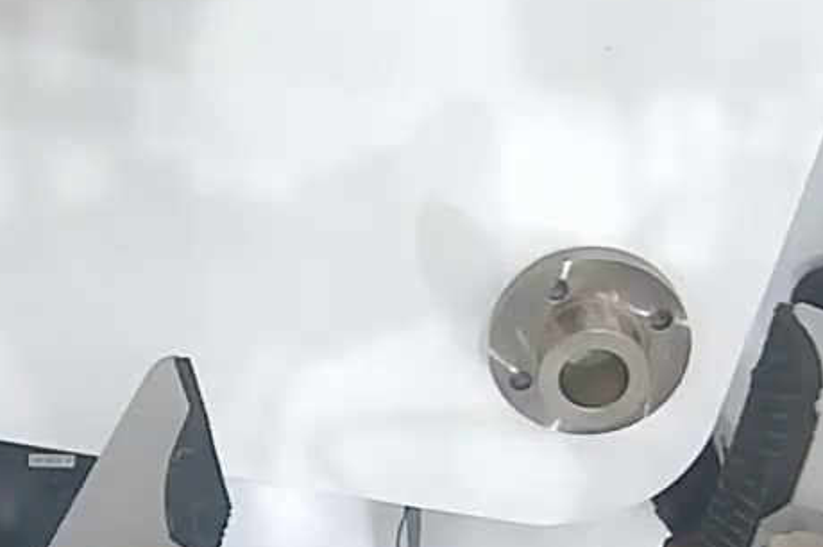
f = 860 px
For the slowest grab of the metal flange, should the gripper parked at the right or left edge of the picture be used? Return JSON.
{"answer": "left"}
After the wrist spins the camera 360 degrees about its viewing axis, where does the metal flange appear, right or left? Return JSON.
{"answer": "right"}
